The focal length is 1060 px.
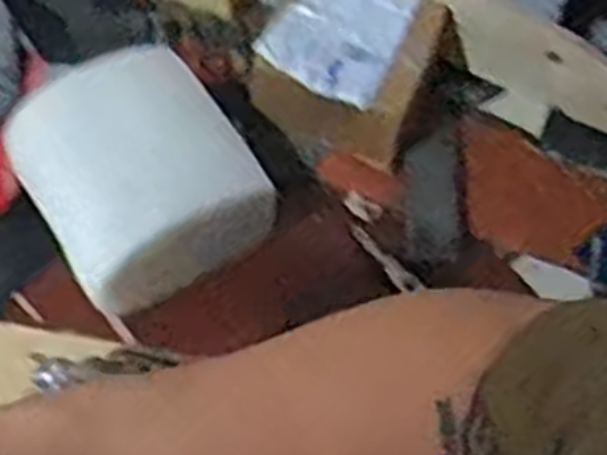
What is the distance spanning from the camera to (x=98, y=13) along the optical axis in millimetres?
1097

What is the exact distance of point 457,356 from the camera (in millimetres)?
426

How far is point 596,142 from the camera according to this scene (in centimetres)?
106.9

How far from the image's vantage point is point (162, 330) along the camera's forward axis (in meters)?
0.942

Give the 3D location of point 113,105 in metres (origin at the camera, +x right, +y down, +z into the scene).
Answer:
(-0.171, -0.110, 0.942)

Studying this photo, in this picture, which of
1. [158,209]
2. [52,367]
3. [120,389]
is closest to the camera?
[120,389]

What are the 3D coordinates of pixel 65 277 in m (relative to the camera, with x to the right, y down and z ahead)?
(-0.215, 0.045, 0.954)

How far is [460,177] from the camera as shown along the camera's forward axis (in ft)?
3.348

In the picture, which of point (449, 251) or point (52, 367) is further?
point (449, 251)

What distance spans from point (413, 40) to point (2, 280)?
456mm

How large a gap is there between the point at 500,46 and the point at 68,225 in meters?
0.447

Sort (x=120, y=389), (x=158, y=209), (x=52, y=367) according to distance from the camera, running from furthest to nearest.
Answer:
(x=158, y=209)
(x=52, y=367)
(x=120, y=389)

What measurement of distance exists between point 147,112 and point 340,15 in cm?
21.2

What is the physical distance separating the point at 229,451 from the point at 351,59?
62.1 centimetres

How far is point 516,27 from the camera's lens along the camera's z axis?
3.312 feet

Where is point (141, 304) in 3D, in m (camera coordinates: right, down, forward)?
(-0.142, 0.066, 0.933)

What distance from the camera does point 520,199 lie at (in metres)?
1.100

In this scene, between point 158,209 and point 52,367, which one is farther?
point 158,209

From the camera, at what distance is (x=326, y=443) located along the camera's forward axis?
421 millimetres

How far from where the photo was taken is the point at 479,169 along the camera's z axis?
109.7 centimetres

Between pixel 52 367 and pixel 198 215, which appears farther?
pixel 198 215

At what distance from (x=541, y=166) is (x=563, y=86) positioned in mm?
87

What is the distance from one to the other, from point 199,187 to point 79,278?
13.1cm
